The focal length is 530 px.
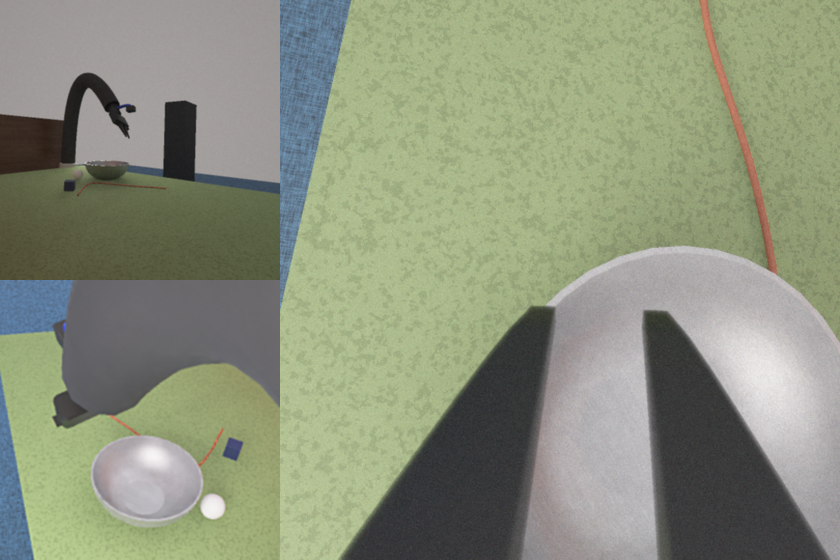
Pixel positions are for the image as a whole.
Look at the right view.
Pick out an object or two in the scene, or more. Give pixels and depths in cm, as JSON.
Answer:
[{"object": "bowl", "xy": [750, 360], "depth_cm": 28.0}]

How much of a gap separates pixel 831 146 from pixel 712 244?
10.9cm

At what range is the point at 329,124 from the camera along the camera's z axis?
0.27 meters

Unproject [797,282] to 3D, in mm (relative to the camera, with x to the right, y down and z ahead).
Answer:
(144, 2, 314)

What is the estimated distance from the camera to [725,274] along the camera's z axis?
253 mm

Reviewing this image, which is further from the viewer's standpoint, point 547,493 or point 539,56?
point 539,56

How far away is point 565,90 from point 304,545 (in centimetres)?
26.2

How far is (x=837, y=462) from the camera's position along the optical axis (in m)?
0.25

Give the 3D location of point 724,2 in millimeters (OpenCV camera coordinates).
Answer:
(103, -173, 327)

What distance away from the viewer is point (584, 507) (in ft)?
0.88

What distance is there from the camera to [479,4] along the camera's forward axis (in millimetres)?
296

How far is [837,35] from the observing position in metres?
0.34

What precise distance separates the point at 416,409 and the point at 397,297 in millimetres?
56

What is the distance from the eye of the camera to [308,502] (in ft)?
0.82

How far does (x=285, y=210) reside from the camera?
89.6 centimetres

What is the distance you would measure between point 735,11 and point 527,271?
21.2 centimetres

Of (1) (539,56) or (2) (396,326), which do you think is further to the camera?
(1) (539,56)
